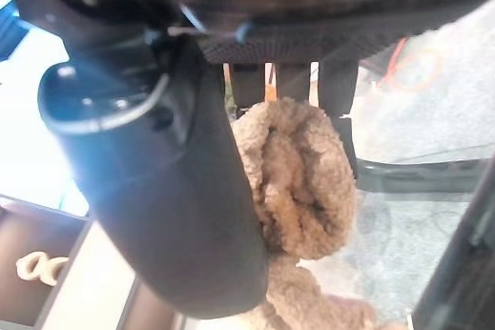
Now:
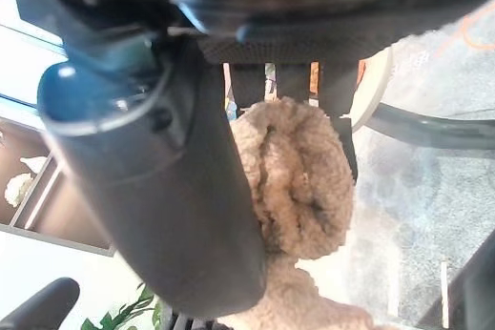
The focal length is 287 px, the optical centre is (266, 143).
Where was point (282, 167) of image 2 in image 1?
moved
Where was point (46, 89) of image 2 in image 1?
on the gripper
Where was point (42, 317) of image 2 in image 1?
out of view
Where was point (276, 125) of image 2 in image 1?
moved
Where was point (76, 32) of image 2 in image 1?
on the gripper
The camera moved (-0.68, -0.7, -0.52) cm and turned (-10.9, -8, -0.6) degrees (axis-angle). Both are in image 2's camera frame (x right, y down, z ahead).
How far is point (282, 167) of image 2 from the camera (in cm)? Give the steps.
Same point in image 1: it moved, so can't triangulate
Depth by eye ≈ 8.4 cm
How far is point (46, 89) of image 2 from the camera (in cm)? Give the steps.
Same point in image 1: it moves with the camera, so can't triangulate
Depth by eye ≈ 5.4 cm
